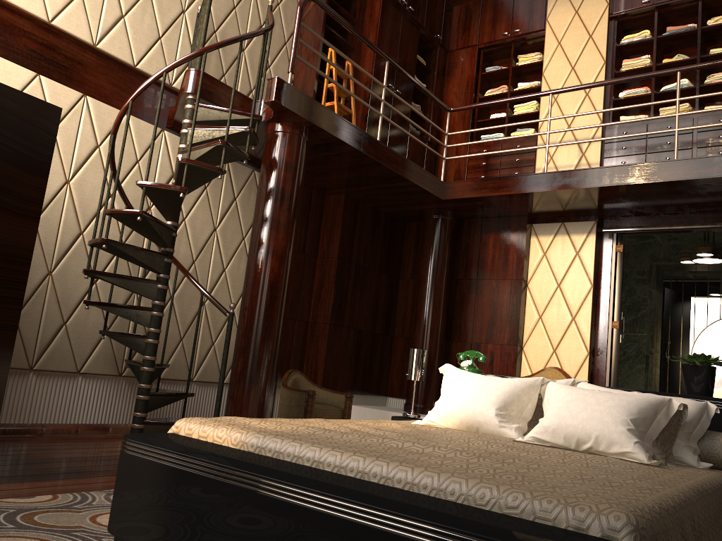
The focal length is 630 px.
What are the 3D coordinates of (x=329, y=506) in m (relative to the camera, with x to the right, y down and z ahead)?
(-0.07, 0.51, 1.34)

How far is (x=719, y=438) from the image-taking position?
261 centimetres

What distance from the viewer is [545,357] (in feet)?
18.2

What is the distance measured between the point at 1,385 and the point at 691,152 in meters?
5.22

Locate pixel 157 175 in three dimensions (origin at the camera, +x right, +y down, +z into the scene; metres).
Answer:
(-1.45, -0.68, 4.46)

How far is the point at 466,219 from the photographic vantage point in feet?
20.4

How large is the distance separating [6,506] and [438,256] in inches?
171

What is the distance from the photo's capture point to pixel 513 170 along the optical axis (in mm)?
6177

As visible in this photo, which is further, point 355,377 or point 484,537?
point 355,377

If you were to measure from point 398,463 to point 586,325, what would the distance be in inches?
167

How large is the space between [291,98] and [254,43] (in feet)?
4.82

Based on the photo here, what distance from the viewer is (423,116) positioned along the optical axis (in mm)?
5466

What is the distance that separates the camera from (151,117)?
14.9ft

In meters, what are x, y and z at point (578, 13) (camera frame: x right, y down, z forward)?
(2.10, -2.48, 6.04)

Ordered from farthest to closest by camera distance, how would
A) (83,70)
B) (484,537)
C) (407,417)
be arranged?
(83,70) → (407,417) → (484,537)

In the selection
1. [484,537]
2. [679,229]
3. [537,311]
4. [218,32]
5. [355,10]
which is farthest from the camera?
[355,10]

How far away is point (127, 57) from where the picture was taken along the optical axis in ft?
14.0

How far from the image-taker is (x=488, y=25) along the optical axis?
21.9 feet

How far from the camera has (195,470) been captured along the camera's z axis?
63.2 inches

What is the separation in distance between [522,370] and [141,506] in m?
4.47

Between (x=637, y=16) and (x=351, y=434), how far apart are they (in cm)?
547

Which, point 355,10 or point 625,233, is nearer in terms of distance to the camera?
point 625,233

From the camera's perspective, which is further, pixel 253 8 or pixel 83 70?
pixel 253 8
